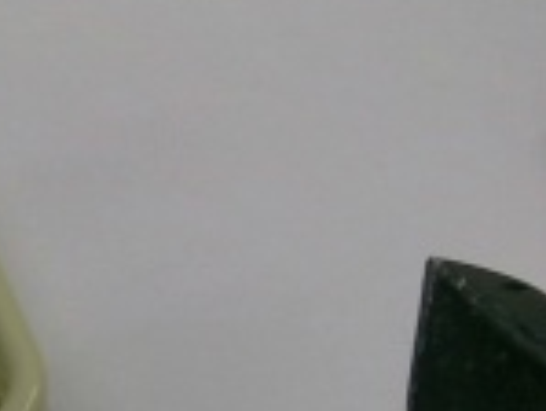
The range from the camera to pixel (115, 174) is 26 centimeters.
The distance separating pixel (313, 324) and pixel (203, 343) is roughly 3 centimeters.
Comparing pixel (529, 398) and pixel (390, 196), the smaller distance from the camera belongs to pixel (529, 398).
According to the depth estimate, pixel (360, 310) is 25 centimeters from the camera.
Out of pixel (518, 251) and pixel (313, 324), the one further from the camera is pixel (518, 251).
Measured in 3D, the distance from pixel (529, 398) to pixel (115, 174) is 19 centimeters.
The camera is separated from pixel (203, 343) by 23 centimeters.
